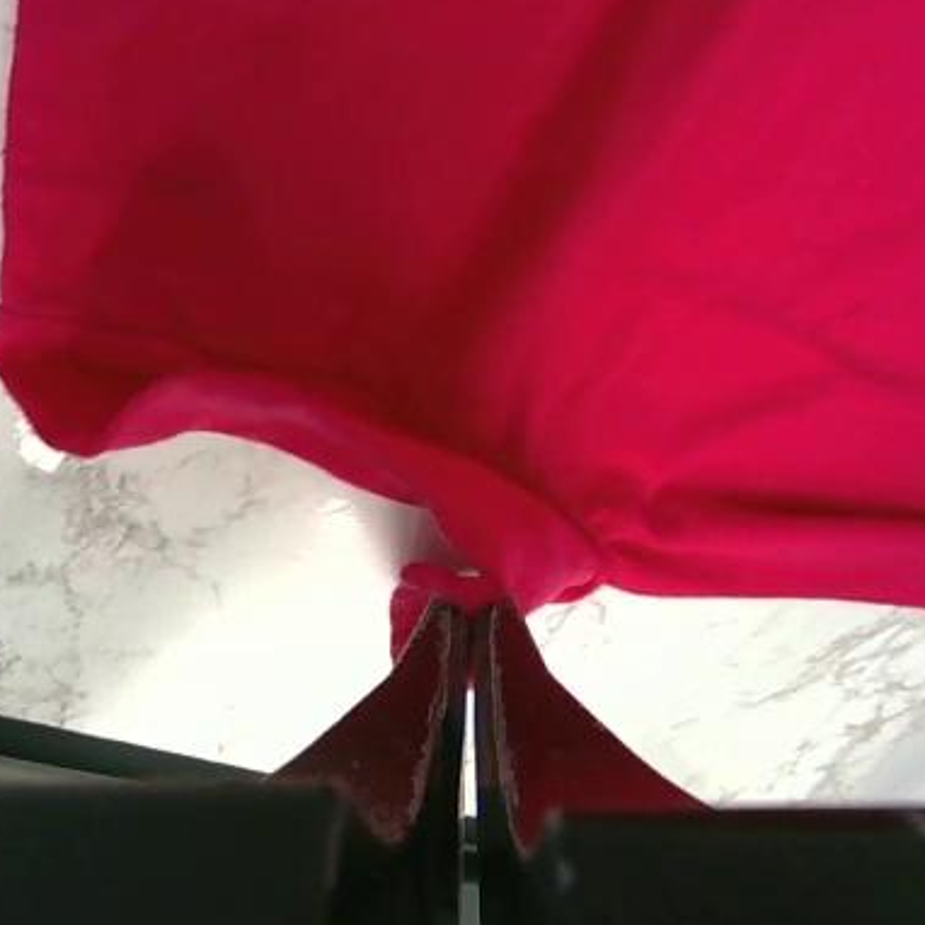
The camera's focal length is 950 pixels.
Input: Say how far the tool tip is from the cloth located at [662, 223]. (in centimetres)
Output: Approximately 13.8 centimeters.
